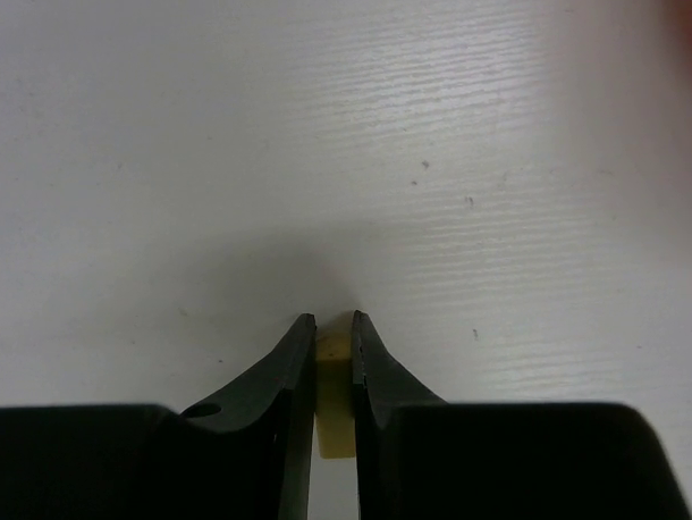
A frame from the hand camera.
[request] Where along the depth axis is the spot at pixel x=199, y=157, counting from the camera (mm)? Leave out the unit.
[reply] 143
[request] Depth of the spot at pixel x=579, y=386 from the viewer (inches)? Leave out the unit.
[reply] 6.0
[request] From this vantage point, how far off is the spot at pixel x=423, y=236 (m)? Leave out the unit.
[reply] 0.145
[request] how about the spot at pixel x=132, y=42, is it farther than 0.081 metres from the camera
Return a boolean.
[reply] True
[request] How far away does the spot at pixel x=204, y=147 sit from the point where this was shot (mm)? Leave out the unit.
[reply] 142
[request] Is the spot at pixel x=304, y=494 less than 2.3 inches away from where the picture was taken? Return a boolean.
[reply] False
